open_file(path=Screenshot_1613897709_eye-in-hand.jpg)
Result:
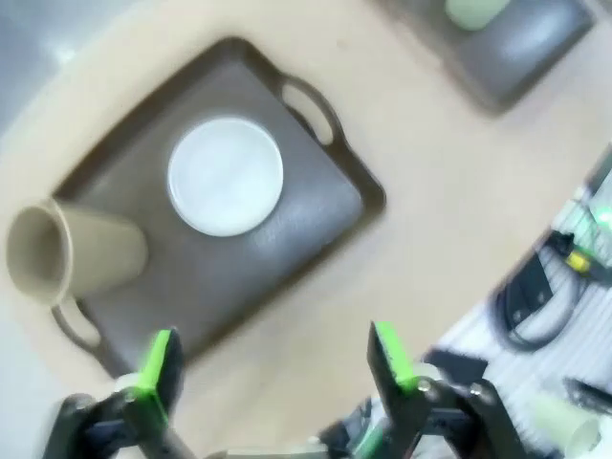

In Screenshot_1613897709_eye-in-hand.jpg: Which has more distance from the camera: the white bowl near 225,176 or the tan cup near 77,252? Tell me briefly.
The white bowl is further away.
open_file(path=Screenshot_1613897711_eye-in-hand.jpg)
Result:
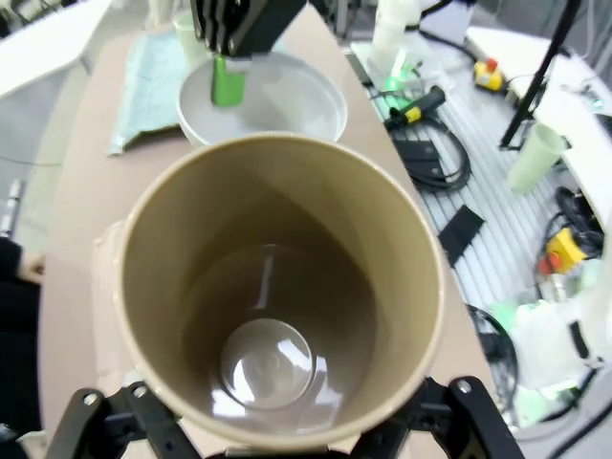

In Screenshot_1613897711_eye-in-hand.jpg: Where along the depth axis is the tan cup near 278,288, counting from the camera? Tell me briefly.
16.3 cm or so.
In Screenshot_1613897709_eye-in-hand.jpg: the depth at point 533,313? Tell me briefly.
The camera is 50.8 cm from point 533,313.
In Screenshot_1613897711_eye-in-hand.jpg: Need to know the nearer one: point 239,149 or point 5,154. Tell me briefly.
Point 239,149 is in front.
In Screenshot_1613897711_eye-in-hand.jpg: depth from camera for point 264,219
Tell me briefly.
Its depth is about 13.8 cm.
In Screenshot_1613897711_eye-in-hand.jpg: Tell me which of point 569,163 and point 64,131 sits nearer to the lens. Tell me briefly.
It looks like point 569,163 is nearer.
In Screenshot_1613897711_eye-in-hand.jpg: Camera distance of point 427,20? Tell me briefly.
The camera is 187.8 cm from point 427,20.
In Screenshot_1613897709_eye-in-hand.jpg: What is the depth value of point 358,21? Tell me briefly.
Its depth is about 38.6 cm.
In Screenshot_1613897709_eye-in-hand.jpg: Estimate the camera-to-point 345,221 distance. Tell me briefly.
Close to 37.7 cm.
